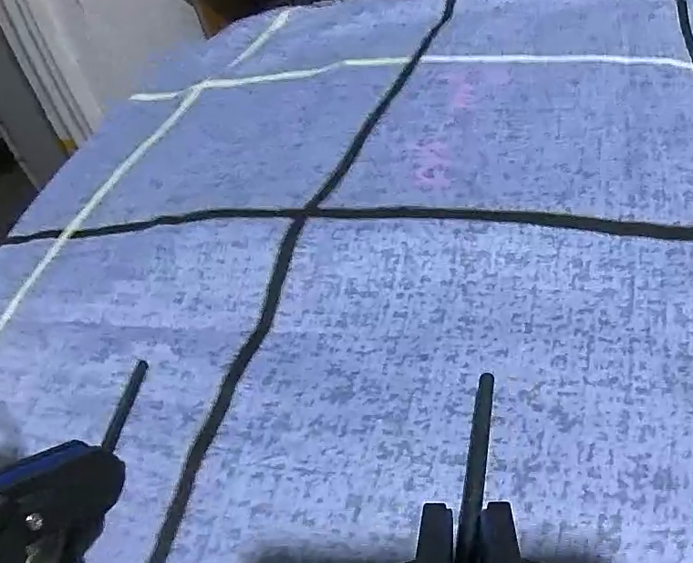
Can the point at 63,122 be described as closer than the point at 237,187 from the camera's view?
No

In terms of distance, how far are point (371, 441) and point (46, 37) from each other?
1.180 meters

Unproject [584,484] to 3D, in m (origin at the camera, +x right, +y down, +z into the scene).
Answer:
(0.056, 0.047, 0.118)

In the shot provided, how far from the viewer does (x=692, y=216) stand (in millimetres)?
164

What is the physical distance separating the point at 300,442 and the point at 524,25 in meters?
0.296

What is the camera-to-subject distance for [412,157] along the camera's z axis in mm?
235

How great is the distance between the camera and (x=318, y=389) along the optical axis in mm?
163

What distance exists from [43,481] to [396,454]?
0.331 ft

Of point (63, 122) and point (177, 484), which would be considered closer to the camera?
point (177, 484)

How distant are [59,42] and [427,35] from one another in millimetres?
974

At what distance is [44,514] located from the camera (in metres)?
0.130

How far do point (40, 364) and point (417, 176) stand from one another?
0.178 metres

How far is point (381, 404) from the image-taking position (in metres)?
0.152

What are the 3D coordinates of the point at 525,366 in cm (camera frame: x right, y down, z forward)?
(4.9, 2.3, 14.6)

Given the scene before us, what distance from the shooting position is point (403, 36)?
34.7 centimetres

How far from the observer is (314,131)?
27.7 cm

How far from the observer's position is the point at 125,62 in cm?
109.2

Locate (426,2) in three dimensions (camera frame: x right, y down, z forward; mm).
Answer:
(50, -214, 388)

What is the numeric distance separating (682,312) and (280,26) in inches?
16.13

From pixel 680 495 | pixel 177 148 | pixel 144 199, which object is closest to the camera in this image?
pixel 680 495

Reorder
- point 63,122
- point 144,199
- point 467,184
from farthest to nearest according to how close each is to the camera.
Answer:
point 63,122
point 144,199
point 467,184

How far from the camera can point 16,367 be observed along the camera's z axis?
8.79 inches

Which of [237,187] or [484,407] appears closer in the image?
[484,407]
